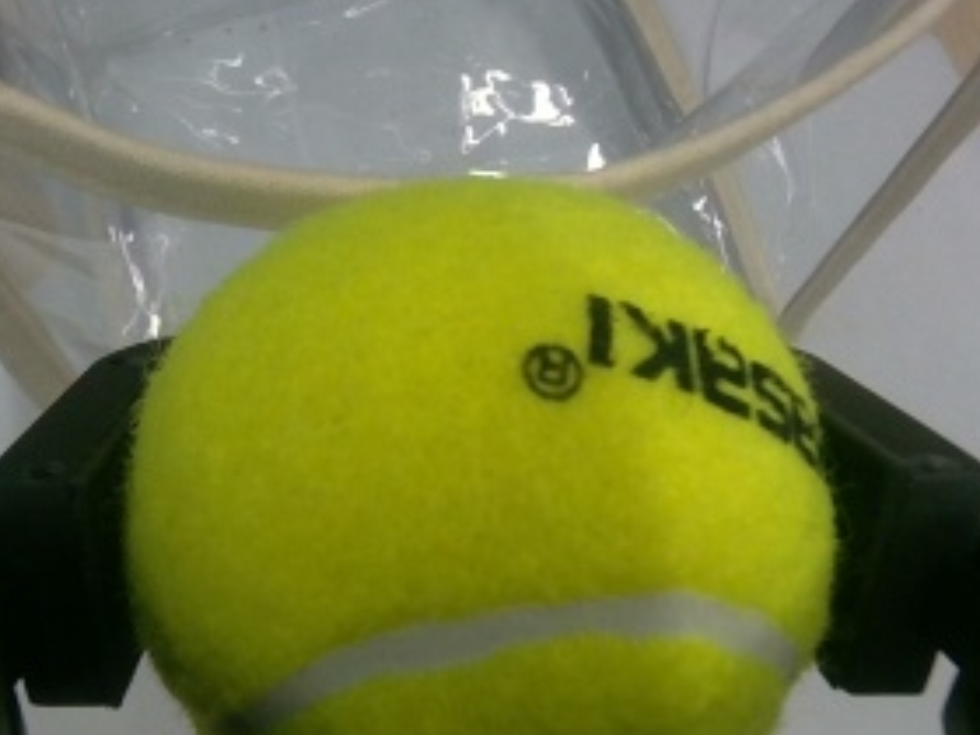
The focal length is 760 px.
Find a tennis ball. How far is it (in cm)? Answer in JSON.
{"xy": [481, 509], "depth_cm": 5.8}
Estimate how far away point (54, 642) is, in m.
0.076
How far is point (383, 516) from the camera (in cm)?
5.9
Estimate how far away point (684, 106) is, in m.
0.307
